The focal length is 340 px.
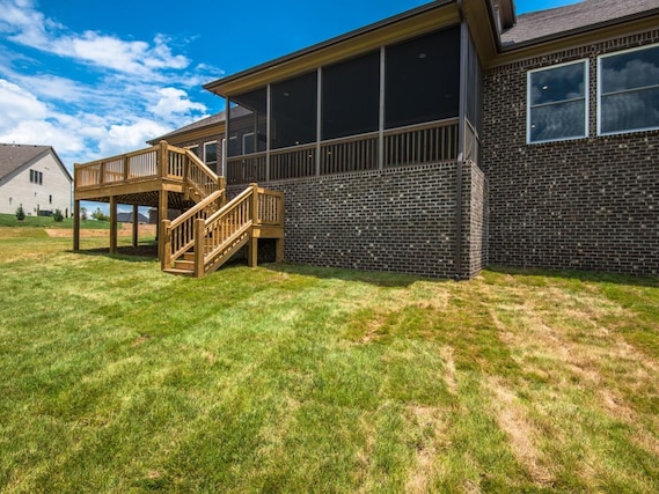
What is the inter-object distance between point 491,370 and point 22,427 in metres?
3.65

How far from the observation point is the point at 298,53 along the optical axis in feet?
28.2

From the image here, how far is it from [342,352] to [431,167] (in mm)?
4808

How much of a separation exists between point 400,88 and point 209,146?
10221mm

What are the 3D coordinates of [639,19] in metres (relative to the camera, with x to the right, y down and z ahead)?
(6.40, -4.71, 7.03)

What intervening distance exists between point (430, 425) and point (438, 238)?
4.91m

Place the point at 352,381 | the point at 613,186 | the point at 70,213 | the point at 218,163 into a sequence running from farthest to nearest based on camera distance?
the point at 70,213, the point at 218,163, the point at 613,186, the point at 352,381

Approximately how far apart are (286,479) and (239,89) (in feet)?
35.2

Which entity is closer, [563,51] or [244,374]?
[244,374]

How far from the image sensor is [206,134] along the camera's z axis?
16.4 m

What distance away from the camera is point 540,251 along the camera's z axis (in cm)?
802

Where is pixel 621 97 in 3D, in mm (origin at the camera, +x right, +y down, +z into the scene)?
(6345, -3252, 7418)

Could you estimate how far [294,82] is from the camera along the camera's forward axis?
9721 millimetres

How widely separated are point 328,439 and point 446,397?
3.42 feet

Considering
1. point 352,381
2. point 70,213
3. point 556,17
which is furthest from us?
point 70,213

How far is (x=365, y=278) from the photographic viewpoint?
6735mm

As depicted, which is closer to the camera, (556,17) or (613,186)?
(613,186)

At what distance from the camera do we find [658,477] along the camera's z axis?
190 centimetres

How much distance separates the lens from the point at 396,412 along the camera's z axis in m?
2.52

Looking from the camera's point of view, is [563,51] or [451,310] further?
[563,51]

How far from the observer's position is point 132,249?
41.7 ft

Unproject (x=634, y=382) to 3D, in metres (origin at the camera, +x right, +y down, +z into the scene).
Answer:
(2.56, 1.14, 2.87)

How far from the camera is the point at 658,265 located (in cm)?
693
